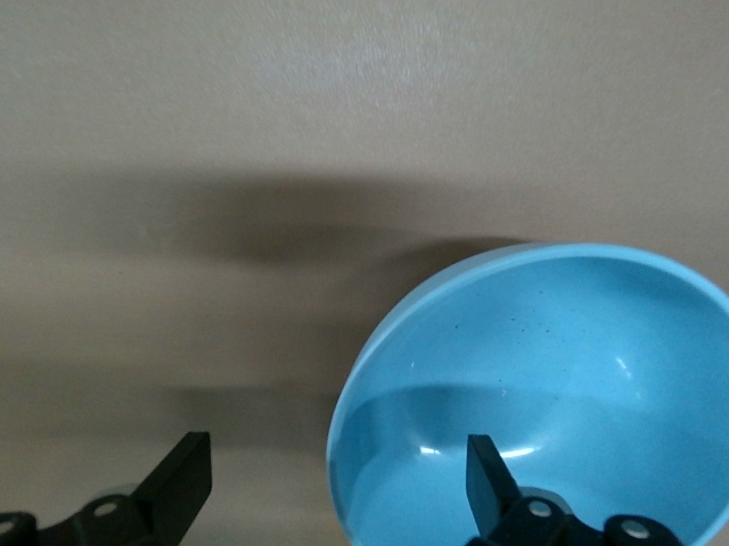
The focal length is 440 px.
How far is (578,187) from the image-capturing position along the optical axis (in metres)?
0.163

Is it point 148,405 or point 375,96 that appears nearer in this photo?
point 375,96

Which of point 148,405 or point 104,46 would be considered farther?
point 148,405

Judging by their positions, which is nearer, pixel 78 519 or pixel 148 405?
pixel 78 519

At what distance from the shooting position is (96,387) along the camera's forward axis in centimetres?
17.8

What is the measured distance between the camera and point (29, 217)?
15.6 cm

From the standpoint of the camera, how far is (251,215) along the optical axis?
0.160 metres

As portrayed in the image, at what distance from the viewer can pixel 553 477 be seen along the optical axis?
0.178 meters

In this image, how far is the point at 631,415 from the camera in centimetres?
16.8

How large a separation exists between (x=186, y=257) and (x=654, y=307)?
0.539 feet

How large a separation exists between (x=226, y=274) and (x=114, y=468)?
4.11 inches

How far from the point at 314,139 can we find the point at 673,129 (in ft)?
0.425

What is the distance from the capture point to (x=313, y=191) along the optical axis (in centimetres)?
15.9

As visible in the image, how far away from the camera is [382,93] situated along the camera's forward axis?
0.150m

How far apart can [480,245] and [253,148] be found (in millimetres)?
90

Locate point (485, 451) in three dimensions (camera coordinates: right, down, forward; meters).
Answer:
(0.036, 0.054, 0.136)

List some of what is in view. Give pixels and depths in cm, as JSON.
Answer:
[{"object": "blue bowl", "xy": [547, 364], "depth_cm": 17.4}]

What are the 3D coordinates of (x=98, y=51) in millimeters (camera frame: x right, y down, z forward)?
(-87, -73, 141)
